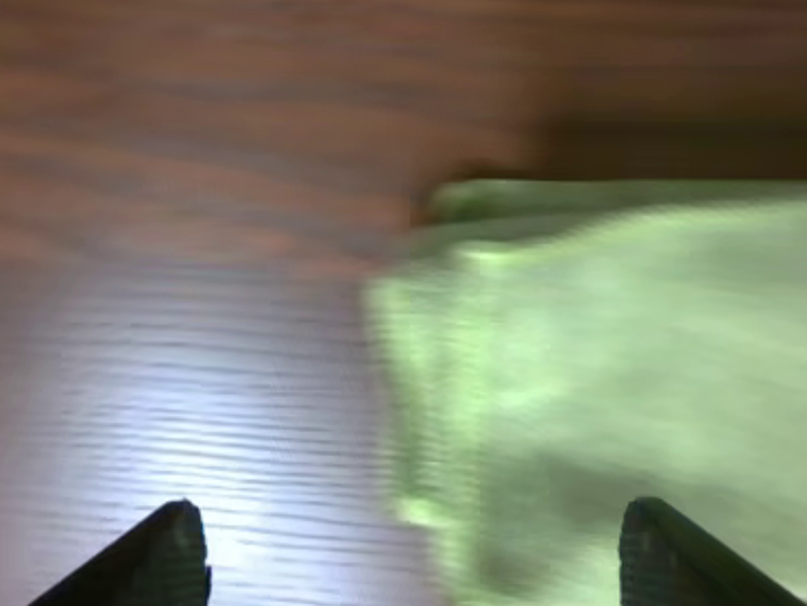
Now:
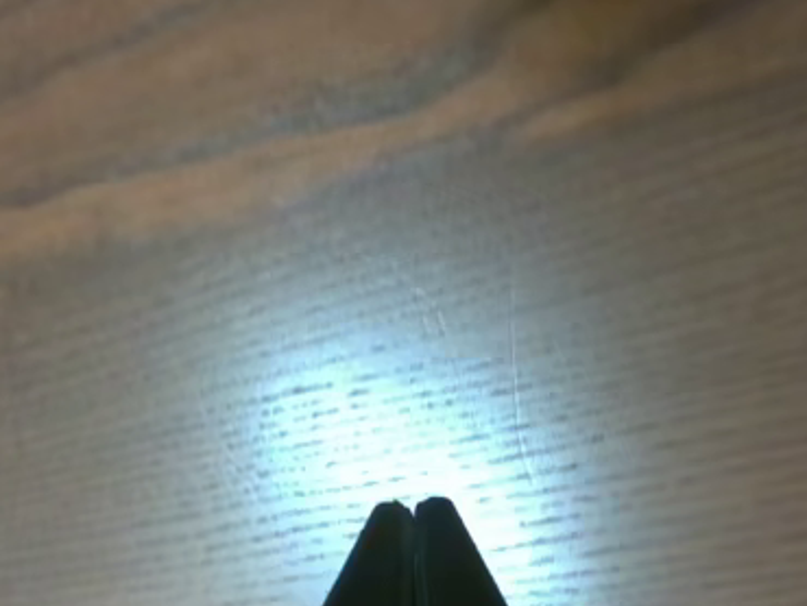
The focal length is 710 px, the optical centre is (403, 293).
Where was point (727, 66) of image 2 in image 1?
out of view
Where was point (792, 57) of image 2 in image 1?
out of view
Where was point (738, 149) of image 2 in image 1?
out of view
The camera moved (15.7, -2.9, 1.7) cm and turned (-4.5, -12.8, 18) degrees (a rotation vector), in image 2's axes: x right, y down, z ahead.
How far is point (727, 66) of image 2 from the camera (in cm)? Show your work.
In image 1: out of view, so can't triangulate
Depth ≈ 14.0 cm
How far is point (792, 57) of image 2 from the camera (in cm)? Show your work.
In image 1: out of view, so can't triangulate
Depth ≈ 13.8 cm
